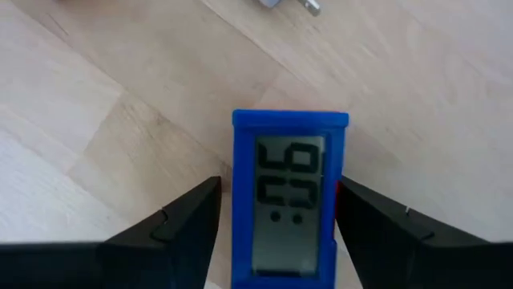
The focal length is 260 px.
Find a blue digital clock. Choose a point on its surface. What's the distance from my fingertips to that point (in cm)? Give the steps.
Where the fingertips would meet: pixel (280, 187), depth ≈ 10.9 cm
Blue digital clock: pixel (290, 197), depth ≈ 9.3 cm
Forward = object depth - fingertip depth = 9.3 - 10.9 = -1.6 cm
Right of the fingertips ≈ 0.2 cm
Down from the fingertips ≈ 0.1 cm
Distance = sqrt(forward^2 + right^2 + down^2) = sqrt((-1.6)^2 + 0.2^2 + 0.1^2) = 1.6 cm
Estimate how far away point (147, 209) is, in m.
0.116
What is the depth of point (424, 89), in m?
0.108
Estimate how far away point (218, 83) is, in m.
0.109
